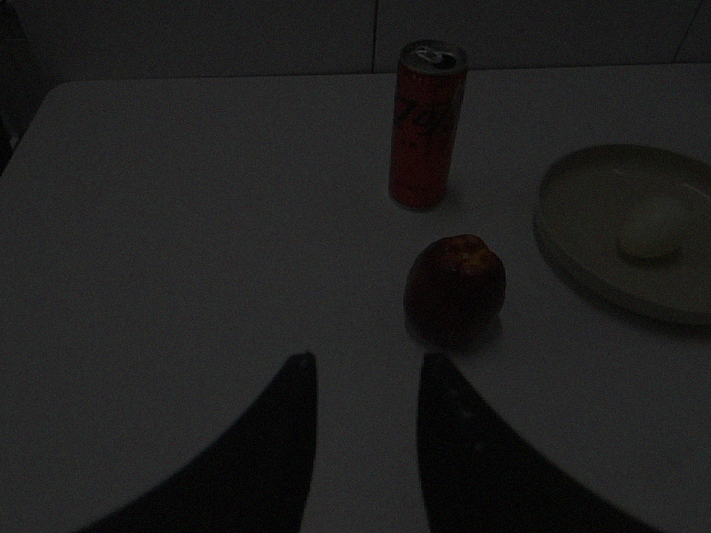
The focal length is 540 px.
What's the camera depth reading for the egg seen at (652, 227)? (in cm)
41.2 cm
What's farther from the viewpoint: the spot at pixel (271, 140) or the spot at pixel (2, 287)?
the spot at pixel (271, 140)
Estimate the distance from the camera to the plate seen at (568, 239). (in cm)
44.6 cm
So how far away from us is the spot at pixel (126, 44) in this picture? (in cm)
61.8 cm
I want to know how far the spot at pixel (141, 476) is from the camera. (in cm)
32.5 cm
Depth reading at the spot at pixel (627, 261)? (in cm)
43.3 cm
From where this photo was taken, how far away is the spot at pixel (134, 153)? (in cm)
54.0 cm
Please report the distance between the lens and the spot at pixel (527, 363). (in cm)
36.7 cm
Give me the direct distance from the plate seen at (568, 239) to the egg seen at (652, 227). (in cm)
6.0 cm
